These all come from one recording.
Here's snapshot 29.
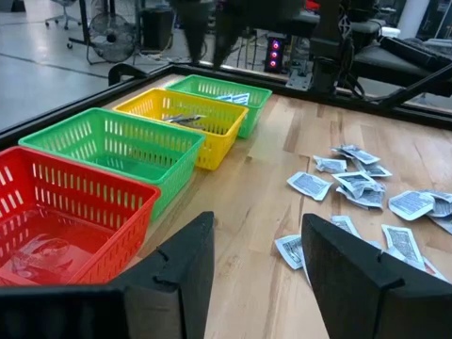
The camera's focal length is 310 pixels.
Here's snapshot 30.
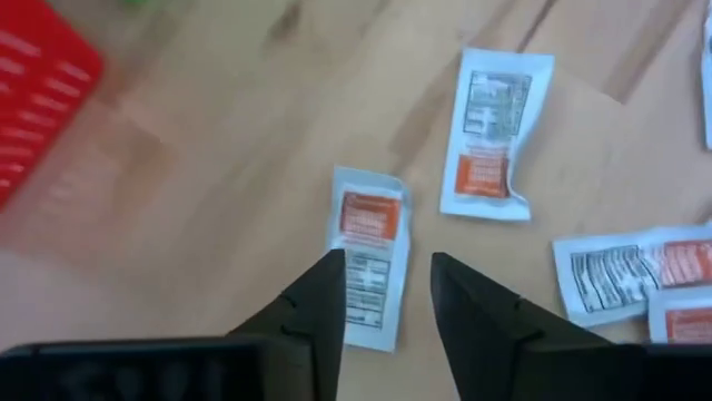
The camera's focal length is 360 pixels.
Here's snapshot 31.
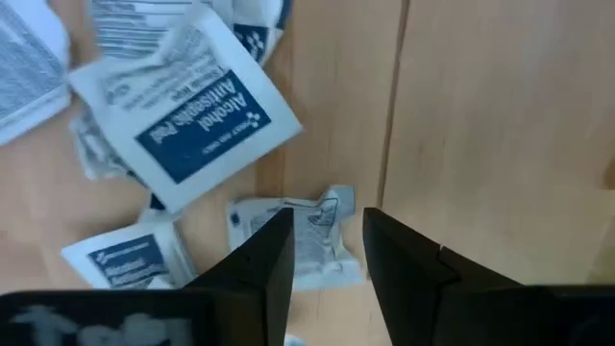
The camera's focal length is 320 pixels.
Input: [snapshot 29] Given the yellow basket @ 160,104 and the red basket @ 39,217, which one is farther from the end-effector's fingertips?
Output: the yellow basket
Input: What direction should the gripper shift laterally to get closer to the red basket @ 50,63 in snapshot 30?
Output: left
